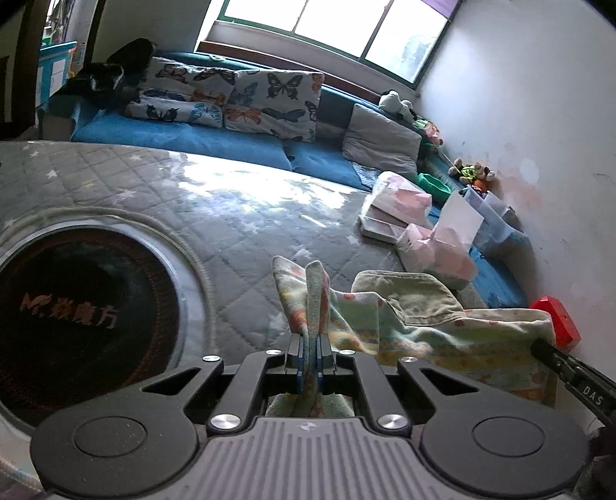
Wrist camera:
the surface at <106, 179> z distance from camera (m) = 0.322
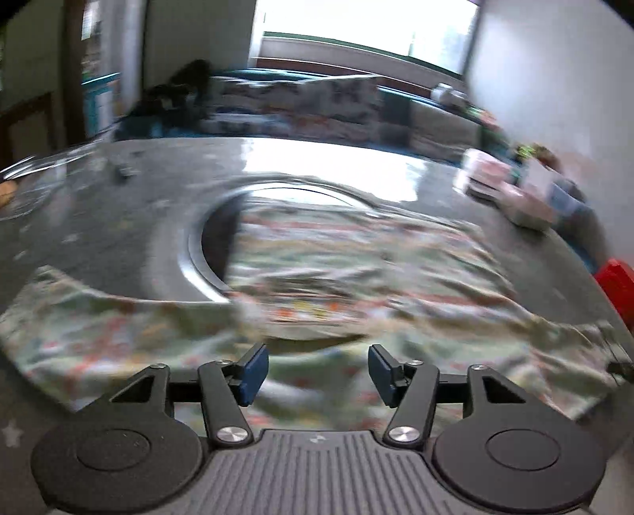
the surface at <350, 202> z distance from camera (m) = 0.410
